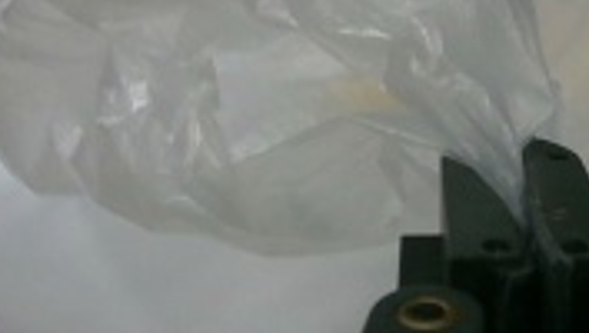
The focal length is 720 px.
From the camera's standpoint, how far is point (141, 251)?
304mm

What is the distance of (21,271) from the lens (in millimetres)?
313

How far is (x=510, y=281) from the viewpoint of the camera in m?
0.08

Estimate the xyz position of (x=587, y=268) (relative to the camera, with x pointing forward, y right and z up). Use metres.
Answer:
(0.074, 0.031, -0.011)

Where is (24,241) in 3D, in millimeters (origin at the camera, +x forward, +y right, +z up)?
(327, -108, -31)

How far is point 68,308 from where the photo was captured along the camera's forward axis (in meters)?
0.29

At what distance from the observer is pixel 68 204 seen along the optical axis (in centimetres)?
33.8

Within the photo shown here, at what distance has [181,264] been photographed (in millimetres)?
292

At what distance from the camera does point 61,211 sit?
1.100ft

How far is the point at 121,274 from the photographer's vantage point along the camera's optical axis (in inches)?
11.72

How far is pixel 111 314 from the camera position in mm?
284
